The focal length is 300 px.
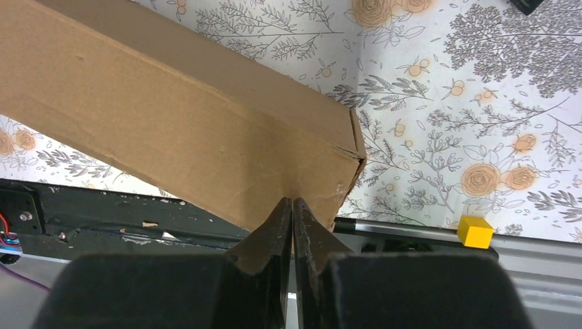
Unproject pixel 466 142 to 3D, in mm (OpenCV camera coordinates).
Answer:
(184, -27, 315)

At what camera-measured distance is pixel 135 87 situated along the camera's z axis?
14.9cm

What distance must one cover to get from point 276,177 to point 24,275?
560mm

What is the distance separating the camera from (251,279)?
42 mm

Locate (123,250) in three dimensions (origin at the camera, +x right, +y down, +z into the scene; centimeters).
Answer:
(-24.5, 11.9, 42.4)

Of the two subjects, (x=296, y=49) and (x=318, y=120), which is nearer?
(x=318, y=120)

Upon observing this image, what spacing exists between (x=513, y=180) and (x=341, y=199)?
0.276 meters

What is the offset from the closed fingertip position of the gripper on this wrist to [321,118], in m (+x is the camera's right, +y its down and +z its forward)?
(0.018, -0.049, 0.040)

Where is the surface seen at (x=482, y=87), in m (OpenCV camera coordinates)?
(0.189, -0.081, 0.296)

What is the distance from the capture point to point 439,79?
11.78 inches

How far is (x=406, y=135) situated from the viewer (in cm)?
32.2

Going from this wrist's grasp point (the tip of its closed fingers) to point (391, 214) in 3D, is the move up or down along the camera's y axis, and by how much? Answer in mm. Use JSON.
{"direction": "down", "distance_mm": 38}

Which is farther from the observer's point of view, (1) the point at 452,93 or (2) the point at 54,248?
(2) the point at 54,248

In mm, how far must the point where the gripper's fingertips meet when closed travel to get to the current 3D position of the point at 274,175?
17

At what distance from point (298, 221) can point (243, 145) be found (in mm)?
56

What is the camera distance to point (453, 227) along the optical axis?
0.348m

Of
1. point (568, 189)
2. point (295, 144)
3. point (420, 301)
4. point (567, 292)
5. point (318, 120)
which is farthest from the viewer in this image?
point (567, 292)

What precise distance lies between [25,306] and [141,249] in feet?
0.871

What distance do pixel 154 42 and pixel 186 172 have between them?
85mm

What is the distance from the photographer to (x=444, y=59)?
29.2 centimetres

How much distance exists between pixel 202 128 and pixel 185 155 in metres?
0.017

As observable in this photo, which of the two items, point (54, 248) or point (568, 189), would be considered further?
point (54, 248)

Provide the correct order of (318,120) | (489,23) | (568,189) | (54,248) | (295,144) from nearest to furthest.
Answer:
(295,144), (318,120), (489,23), (568,189), (54,248)

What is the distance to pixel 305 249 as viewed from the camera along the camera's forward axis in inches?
3.31

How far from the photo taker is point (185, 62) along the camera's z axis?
0.164m

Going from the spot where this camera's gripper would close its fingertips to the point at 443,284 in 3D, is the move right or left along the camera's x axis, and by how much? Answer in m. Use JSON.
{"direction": "right", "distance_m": 0.017}

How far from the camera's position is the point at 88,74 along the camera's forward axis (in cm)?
15.0
